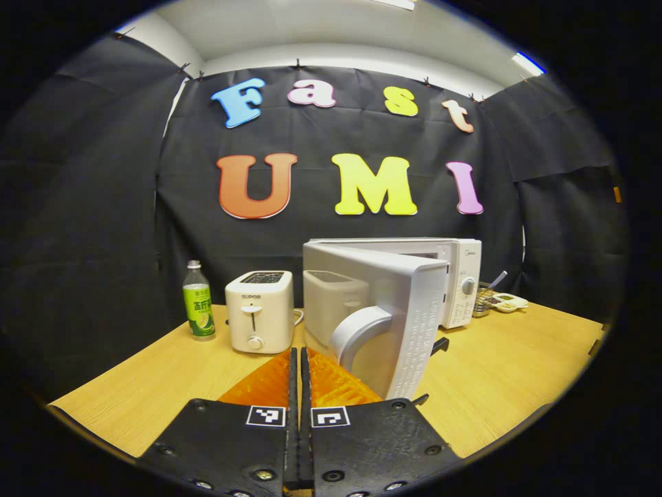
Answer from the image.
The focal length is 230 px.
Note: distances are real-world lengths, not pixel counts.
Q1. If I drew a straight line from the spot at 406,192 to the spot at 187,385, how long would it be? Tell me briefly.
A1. Best guess: 100.7 cm.

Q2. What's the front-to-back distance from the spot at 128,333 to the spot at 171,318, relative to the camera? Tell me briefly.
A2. Approximately 23.3 cm.

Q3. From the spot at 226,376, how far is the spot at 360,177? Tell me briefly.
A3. Estimated: 87.5 cm.

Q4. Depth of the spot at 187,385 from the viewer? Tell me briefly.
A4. About 23.4 cm from the camera.

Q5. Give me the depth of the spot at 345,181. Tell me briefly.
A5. Its depth is about 85.5 cm.

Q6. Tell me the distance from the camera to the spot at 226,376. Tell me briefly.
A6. Roughly 28.7 cm from the viewpoint.

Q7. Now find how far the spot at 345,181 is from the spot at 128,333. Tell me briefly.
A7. It's about 107.8 cm.

